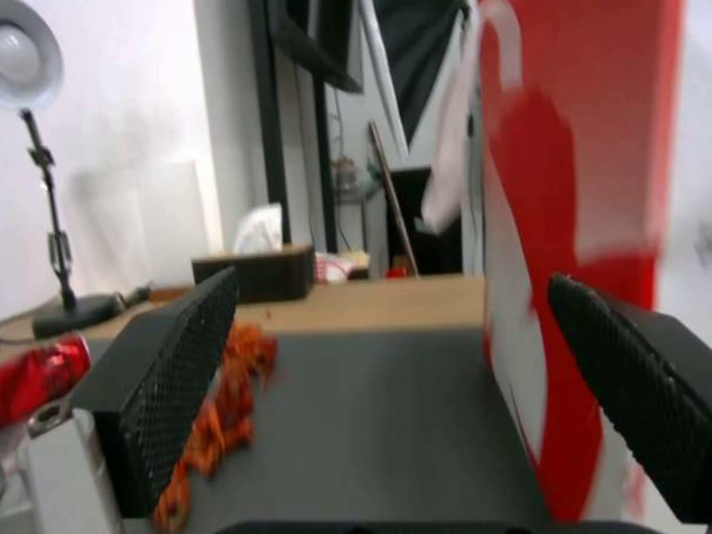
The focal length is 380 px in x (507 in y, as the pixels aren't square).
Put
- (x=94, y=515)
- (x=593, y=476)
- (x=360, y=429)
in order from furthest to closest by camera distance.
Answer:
(x=360, y=429) → (x=593, y=476) → (x=94, y=515)

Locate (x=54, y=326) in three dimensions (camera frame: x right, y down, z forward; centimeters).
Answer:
(-59.5, 8.8, 74.0)

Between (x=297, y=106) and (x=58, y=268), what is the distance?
75.2cm

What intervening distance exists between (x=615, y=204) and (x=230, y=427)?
36.6 centimetres

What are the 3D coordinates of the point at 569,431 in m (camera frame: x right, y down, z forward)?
(0.125, 0.072, 0.217)

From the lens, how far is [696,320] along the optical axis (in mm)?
154

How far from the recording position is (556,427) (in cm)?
23.1

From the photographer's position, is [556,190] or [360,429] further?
[360,429]

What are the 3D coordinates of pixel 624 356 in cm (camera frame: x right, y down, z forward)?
(6.5, 1.6, 9.0)

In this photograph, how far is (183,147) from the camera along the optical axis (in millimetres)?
851

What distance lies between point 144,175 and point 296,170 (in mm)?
477

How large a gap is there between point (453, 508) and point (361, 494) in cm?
7.4

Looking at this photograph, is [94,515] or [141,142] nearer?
[94,515]

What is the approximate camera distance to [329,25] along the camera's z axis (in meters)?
1.091

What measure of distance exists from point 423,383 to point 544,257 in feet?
0.793

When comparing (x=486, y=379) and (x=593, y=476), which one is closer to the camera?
(x=593, y=476)

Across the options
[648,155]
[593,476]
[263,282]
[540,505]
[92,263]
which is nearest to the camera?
[648,155]

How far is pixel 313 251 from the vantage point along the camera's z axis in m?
0.827

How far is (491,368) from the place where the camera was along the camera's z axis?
0.436m

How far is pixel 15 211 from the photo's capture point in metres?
0.952

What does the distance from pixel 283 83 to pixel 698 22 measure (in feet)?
3.665

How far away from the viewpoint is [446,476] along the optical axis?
1.014 ft

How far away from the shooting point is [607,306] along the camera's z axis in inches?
3.87
